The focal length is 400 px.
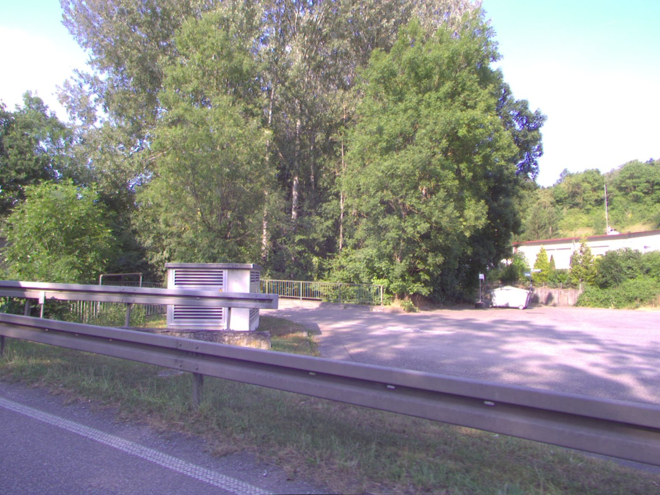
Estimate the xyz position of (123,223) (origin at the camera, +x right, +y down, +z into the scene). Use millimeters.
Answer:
(-15510, -1719, 29646)

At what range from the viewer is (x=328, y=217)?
102 ft

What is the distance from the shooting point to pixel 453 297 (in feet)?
101

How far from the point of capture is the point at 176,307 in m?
9.70

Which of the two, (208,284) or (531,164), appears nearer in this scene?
(208,284)

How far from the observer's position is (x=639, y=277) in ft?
130

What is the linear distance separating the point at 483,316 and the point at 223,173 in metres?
14.7

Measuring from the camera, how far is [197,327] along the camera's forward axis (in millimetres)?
9695

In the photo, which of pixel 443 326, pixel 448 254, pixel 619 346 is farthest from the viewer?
pixel 448 254

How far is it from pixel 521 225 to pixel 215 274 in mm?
22452

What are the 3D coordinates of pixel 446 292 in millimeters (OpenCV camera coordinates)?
(7395, 2741, 26096)

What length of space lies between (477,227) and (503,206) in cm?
658

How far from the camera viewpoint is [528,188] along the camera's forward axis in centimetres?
2828

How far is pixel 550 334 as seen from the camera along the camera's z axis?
14.2m

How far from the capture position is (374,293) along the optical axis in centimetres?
2201

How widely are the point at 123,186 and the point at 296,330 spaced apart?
1072 inches

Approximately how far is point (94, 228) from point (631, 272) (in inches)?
1772

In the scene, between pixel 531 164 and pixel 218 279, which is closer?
pixel 218 279

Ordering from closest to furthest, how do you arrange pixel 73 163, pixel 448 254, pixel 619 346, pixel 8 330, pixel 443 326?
pixel 8 330 < pixel 619 346 < pixel 443 326 < pixel 448 254 < pixel 73 163

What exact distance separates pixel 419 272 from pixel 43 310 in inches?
778

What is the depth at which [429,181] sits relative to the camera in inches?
828

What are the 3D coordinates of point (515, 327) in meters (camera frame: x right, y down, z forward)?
(7.05, 2.93, 15.83)

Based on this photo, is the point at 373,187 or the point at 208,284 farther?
the point at 373,187
